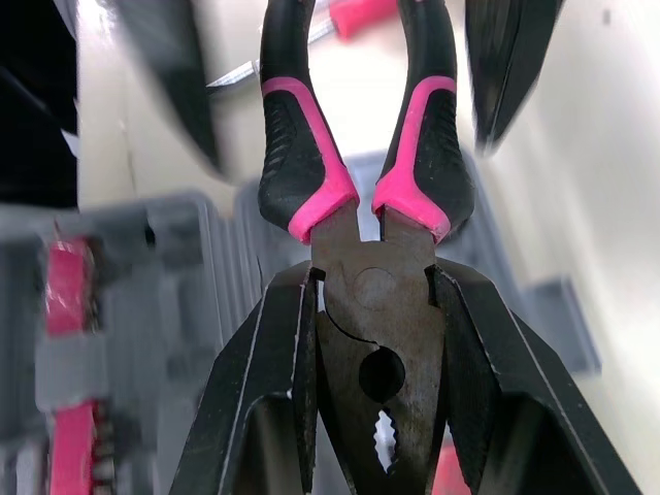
**Question:** Would you say point (348, 334) is behind point (413, 98), depth-wise, from the camera's view? (yes/no)
**Answer:** no

**Question:** Would you say point (205, 93) is behind point (530, 270), depth-wise, from the camera's view? (yes/no)
**Answer:** no

**Question:** Would you say point (400, 201) is behind point (477, 454), depth-wise, from the camera's view? (yes/no)
**Answer:** yes

**Question:** Give me the depth of point (292, 290). I need it in inches. Just the number.
**Answer:** 3.1

**Question:** What's the distance between point (530, 270) and point (205, 93), in inches? Just the number.
**Answer:** 6.7

